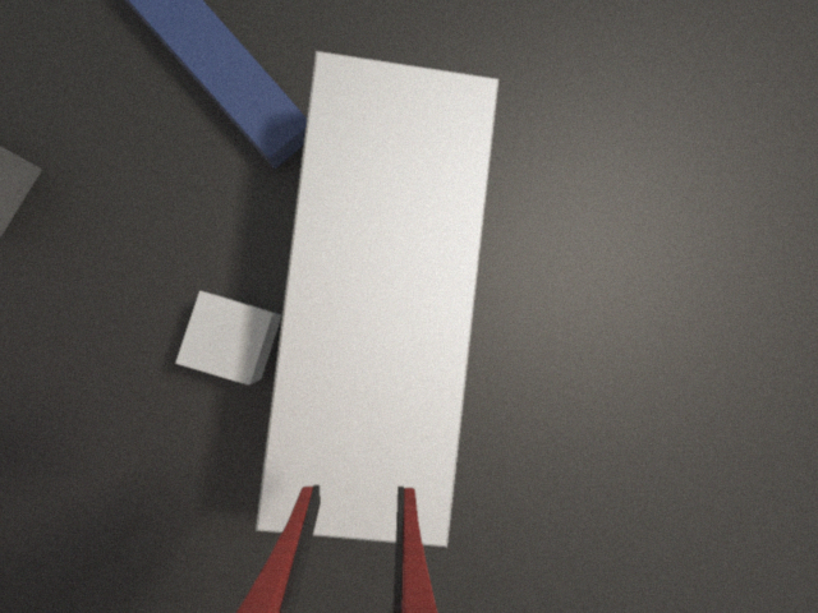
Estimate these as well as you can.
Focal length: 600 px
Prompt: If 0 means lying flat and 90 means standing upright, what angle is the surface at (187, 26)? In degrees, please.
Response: 0°

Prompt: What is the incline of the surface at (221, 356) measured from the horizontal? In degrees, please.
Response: 0°

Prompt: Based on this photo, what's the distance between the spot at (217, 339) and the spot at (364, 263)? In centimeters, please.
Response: 8 cm

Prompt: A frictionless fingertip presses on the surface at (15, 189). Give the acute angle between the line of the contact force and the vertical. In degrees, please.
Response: 90°

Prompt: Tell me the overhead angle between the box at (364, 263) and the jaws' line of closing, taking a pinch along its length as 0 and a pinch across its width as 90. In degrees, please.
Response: 84°

